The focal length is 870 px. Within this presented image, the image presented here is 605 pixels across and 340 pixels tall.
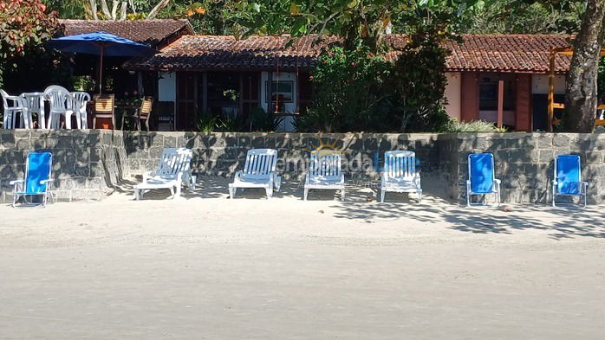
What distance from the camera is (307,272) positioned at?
381 inches

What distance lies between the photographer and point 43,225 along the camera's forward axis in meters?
13.2

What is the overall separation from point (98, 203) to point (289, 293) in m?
7.44

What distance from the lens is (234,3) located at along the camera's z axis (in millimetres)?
15601

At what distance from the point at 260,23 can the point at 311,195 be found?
10.8 ft

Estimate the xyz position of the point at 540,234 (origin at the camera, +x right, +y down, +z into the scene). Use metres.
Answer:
(3.33, 0.91, 12.11)

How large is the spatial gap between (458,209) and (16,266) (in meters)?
7.09

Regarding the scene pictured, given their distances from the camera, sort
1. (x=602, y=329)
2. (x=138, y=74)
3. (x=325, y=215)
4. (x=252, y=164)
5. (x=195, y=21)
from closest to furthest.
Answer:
(x=602, y=329) < (x=325, y=215) < (x=252, y=164) < (x=138, y=74) < (x=195, y=21)

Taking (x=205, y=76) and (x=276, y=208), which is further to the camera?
(x=205, y=76)

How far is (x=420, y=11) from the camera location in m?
17.9

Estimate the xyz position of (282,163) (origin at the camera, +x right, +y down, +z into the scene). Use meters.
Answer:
(-0.38, -0.14, 17.49)

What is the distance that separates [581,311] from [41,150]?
10.6m

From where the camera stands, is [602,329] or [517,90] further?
[517,90]

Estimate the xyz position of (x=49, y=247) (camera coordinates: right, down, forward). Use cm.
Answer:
(-327, 101, 1154)

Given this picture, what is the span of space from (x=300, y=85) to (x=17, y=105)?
10.2 m

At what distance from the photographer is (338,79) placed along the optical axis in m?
18.7

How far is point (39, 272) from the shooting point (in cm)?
981

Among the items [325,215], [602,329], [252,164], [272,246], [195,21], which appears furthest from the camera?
[195,21]

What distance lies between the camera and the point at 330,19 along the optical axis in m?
14.0

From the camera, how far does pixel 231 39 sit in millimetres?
27610

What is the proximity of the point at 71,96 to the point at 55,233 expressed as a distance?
5.93 meters

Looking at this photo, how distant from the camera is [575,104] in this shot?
52.4ft

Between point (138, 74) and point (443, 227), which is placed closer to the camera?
point (443, 227)
